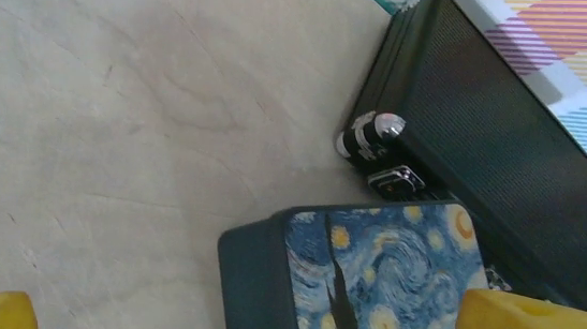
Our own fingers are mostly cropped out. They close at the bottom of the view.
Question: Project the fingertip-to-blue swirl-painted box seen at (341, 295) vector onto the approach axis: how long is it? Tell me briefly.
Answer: About 0.099 metres.

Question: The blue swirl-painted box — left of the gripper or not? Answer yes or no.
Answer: No.

